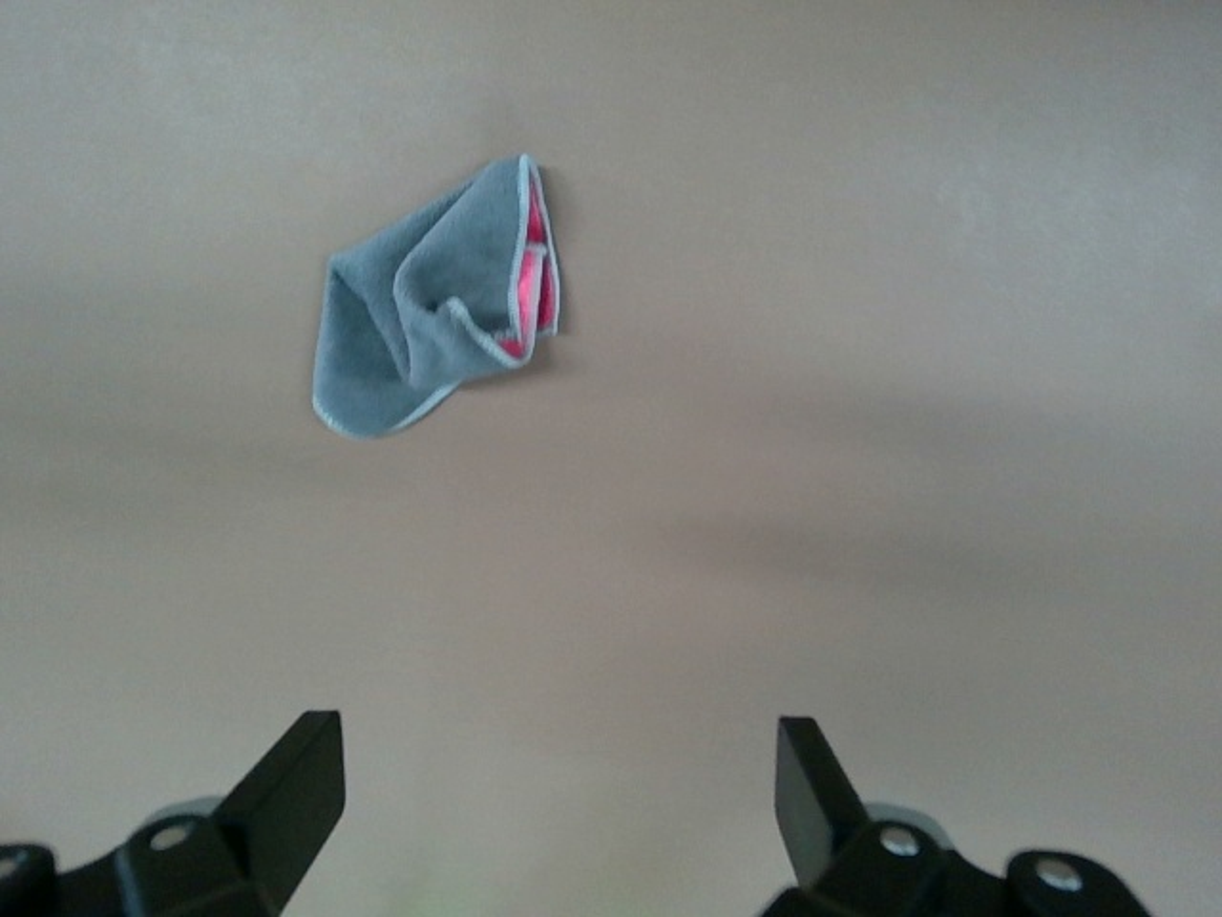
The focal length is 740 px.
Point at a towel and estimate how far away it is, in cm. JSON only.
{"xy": [443, 300], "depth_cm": 42.0}
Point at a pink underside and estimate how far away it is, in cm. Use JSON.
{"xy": [537, 310], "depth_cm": 45.1}
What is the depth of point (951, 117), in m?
0.431
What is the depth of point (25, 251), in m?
0.455
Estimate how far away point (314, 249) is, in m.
0.456
